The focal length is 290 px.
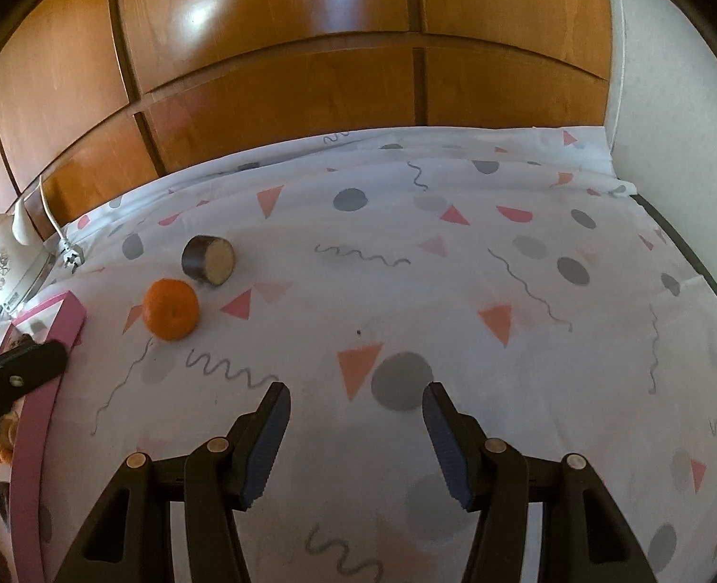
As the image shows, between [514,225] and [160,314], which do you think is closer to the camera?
[160,314]

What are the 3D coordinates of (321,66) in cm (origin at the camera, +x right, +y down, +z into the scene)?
(-4.5, -28.5, 28.8)

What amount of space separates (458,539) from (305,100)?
43.5 cm

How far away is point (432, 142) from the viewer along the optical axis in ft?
1.099

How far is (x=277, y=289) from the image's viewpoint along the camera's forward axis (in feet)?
0.631

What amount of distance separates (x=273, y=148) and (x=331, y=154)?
80mm

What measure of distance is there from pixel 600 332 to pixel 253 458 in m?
0.204

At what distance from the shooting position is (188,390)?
0.467 feet

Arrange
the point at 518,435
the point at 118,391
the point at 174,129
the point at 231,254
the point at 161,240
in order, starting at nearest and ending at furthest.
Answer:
the point at 518,435, the point at 118,391, the point at 231,254, the point at 161,240, the point at 174,129

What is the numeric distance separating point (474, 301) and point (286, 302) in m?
0.118

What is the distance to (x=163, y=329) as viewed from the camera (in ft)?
0.505

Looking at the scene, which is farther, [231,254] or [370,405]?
[231,254]

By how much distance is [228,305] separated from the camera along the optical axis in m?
0.187

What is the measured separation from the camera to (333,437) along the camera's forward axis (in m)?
0.121

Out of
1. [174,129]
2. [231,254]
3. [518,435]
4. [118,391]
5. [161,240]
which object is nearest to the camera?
[518,435]

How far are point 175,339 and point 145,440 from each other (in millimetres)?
71

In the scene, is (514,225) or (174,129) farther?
(174,129)

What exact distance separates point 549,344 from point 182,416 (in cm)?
21.3

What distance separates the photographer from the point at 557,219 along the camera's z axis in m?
0.230

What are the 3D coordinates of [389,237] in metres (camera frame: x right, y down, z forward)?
(0.024, -0.041, 0.218)

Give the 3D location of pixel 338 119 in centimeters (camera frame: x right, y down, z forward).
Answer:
(-2.6, -23.1, 34.3)

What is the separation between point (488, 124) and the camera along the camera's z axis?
0.355 meters

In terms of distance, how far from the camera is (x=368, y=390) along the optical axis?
13.7cm
